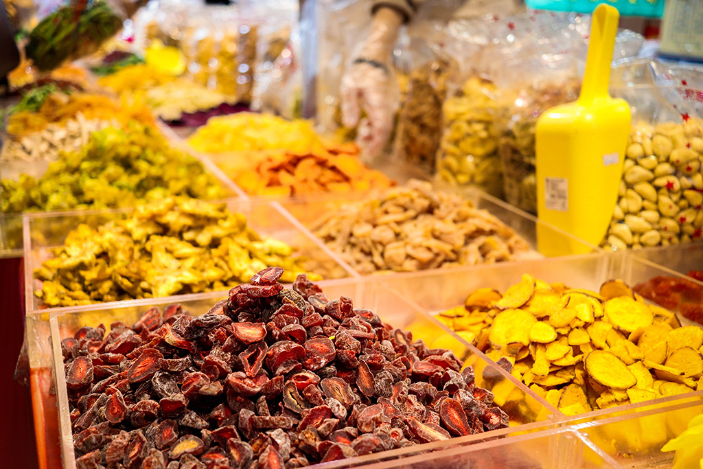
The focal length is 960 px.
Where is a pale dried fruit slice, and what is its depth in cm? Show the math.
Pixel: (609, 371)
Edge pixels: (585, 357), (634, 384)
Size in pixels = √((634 - 585)² + (384 - 357)²) = 56 px
True size ≈ 3.9 cm
Depth = focal length · true size / size in pixels = 960 · 3.9 / 56 = 66.9 cm
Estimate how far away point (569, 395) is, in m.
0.683
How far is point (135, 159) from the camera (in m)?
1.007
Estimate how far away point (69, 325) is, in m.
0.714
